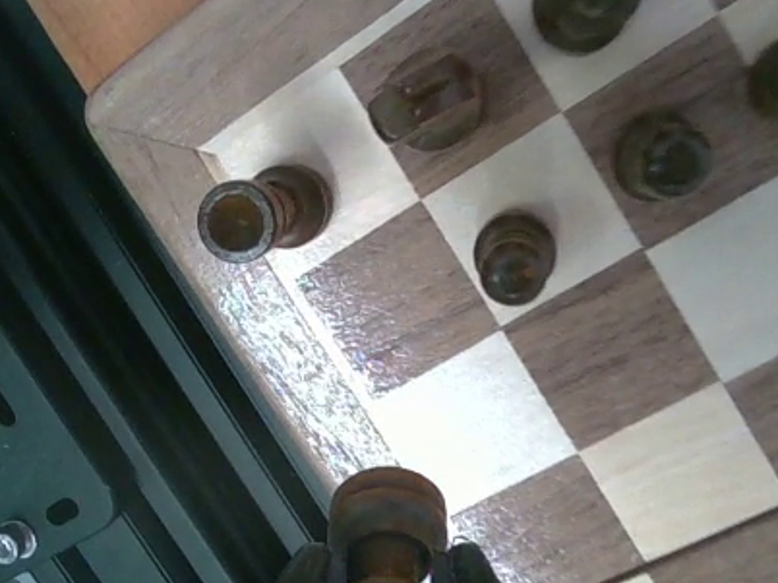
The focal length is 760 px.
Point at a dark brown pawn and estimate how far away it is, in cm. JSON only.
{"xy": [277, 210], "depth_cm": 12.4}
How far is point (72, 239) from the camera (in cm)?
21.5
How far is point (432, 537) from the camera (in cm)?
9.9
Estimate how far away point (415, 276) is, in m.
0.151
